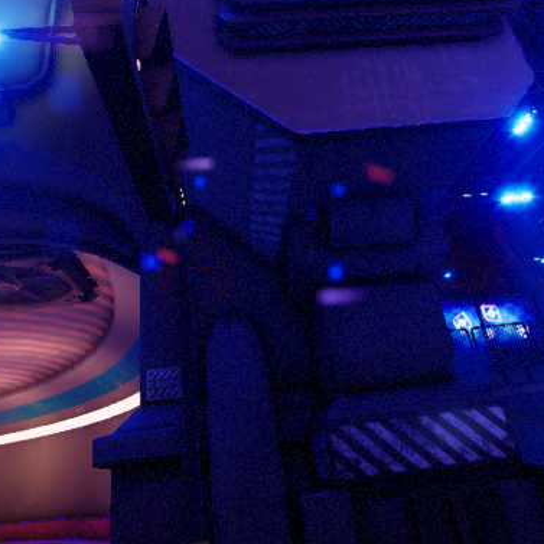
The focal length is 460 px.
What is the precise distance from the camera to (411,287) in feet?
28.6

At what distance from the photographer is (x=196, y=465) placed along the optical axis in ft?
19.8

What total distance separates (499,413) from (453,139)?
4411mm

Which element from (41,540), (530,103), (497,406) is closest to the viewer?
(497,406)

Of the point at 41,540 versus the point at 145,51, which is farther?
the point at 41,540

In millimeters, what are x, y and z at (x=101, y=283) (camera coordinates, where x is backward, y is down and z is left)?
(-21890, 439, 8132)

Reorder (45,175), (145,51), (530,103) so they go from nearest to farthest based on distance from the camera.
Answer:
(145,51) < (530,103) < (45,175)

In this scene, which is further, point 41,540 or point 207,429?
point 41,540

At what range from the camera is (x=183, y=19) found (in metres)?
6.97

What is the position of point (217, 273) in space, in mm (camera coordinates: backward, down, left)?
(-10823, -23, 1303)

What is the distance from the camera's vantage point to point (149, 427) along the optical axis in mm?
9165

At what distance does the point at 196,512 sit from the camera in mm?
5852

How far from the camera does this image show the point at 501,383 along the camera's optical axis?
62.7 feet

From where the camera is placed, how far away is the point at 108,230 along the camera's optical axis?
45.4ft

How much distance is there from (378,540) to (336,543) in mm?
607

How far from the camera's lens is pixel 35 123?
1207 centimetres

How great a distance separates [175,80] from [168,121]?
16.7 inches

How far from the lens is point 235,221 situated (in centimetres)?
1032

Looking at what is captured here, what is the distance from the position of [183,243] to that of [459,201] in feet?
26.5

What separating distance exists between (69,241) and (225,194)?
8851mm

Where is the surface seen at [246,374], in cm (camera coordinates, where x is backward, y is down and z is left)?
(-898, 187, 51)

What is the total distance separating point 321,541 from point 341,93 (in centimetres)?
610

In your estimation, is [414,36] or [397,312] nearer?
[414,36]
